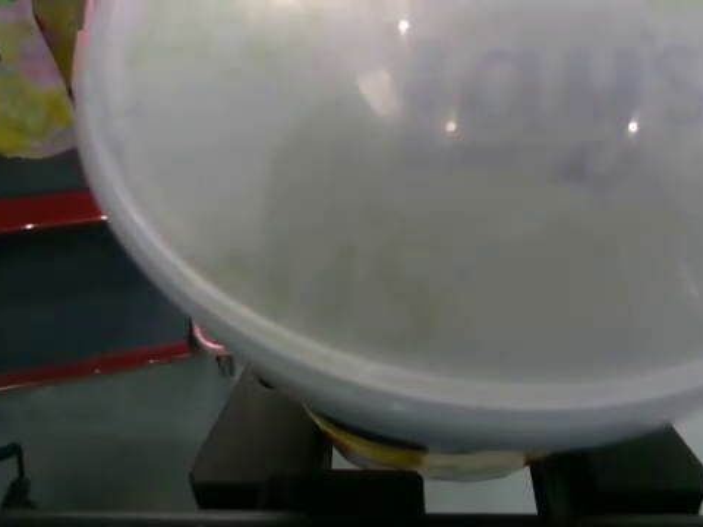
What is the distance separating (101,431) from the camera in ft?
3.07

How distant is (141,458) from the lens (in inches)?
36.46

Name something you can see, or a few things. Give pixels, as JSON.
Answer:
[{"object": "chip can", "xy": [456, 220]}]

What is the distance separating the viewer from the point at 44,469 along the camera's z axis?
89.7 cm

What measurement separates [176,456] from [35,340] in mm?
330

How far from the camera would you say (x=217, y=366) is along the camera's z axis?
101.5 centimetres

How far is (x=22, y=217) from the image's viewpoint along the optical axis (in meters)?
0.59

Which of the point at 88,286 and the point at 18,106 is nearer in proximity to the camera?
the point at 18,106

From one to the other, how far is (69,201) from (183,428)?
542 mm

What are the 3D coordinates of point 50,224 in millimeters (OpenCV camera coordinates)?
(-361, -47, 595)

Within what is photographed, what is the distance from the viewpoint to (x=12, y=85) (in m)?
0.53

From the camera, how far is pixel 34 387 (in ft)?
3.03

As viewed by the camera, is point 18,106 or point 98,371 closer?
point 18,106

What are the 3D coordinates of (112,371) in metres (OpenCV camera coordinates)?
(-0.449, 0.203, 0.926)

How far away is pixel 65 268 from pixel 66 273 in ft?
0.03

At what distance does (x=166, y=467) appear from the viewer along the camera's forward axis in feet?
3.04

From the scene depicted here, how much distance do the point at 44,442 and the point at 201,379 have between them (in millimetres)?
287
